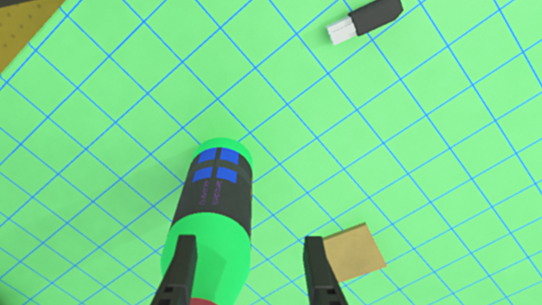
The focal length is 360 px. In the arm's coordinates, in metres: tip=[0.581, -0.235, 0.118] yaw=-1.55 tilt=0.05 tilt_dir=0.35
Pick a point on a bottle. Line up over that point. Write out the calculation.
Bottle: pixel (219, 245)
Going straight down, the gripper lands at: (254, 113)
Offset right in the image ≈ -0.014 m
Offset up in the image ≈ -0.023 m
Image right, in the arm's axes = (cos(yaw), sin(yaw)) = (cos(-1.55), sin(-1.55)) = (0.021, -1.000)
Image up, in the arm's axes = (-sin(yaw), cos(yaw)) = (1.000, 0.021)
Move = offset right × image right + offset up × image up = -0.014 × (0.021, -1.000) + (-0.023) × (1.000, 0.021) = (-0.023, 0.014) m
Goal = tip + move = (0.581, -0.235) + (-0.023, 0.014) = (0.558, -0.221) m
Distance to move = √((-0.023)² + 0.014²) = 0.027 m
Lined up before the move (within 0.02 m)? 0.027 ≥ 0.02, so no
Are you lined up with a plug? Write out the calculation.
Plug: pixel (366, 18)
Going straight down, the gripper lands at: (254, 113)
Offset right in the image ≈ 0.065 m
Offset up in the image ≈ 0.069 m
Image right, in the arm's axes = (cos(yaw), sin(yaw)) = (cos(-1.55), sin(-1.55)) = (0.021, -1.000)
Image up, in the arm's axes = (-sin(yaw), cos(yaw)) = (1.000, 0.021)
Move = offset right × image right + offset up × image up = 0.065 × (0.021, -1.000) + 0.069 × (1.000, 0.021) = (0.070, -0.064) m
Goal = tip + move = (0.581, -0.235) + (0.070, -0.064) = (0.651, -0.299) m
Distance to move = √(0.070² + (-0.064)²) = 0.095 m
Lined up (within 0.02 m)? 0.095 ≥ 0.02, so no
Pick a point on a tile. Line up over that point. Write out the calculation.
Tile: pixel (353, 252)
Going straight down, the gripper lands at: (254, 113)
Offset right in the image ≈ 0.085 m
Offset up in the image ≈ -0.125 m
Image right, in the arm's axes = (cos(yaw), sin(yaw)) = (cos(-1.55), sin(-1.55)) = (0.021, -1.000)
Image up, in the arm's axes = (-sin(yaw), cos(yaw)) = (1.000, 0.021)
Move = offset right × image right + offset up × image up = 0.085 × (0.021, -1.000) + (-0.125) × (1.000, 0.021) = (-0.123, -0.088) m
Goal = tip + move = (0.581, -0.235) + (-0.123, -0.088) = (0.458, -0.323) m
Distance to move = √((-0.123)² + (-0.088)²) = 0.151 m
Lined up before the move (within 0.02 m)? 0.151 ≥ 0.02, so no
